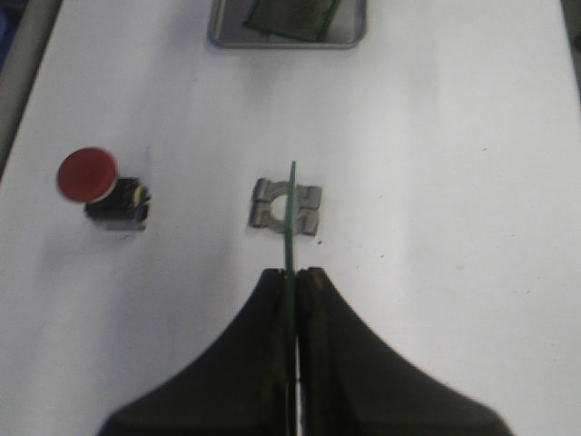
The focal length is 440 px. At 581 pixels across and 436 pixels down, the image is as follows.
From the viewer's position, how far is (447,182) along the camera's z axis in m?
0.35

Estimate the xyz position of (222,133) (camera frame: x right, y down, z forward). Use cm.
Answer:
(-5.9, -5.6, 38.5)

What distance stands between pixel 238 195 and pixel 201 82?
11.9cm

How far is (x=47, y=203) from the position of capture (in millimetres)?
370

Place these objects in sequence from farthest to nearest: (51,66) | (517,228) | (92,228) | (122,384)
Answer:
(51,66)
(92,228)
(517,228)
(122,384)

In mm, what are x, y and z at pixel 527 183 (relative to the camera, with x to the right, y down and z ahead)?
(184, -12, 349)

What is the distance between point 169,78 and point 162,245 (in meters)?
0.16

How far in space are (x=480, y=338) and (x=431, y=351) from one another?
0.115 ft

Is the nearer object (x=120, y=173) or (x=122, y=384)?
(x=122, y=384)

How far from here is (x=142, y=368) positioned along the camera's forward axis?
0.32m

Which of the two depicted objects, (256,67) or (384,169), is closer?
(384,169)

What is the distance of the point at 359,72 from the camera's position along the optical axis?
0.40 meters

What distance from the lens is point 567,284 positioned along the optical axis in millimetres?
318

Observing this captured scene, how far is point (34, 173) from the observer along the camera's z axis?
1.252 ft

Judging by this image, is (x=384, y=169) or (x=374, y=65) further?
(x=374, y=65)

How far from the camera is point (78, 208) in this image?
36.6cm

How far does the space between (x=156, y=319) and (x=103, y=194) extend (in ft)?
0.33

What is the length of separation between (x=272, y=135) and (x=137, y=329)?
0.18 metres

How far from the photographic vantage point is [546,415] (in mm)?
289

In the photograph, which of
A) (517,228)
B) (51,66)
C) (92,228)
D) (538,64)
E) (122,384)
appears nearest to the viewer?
(122,384)

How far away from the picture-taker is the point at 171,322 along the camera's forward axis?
0.33 meters

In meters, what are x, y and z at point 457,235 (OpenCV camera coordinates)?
(0.125, 0.029, 0.337)

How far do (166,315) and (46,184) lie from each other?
0.514 ft
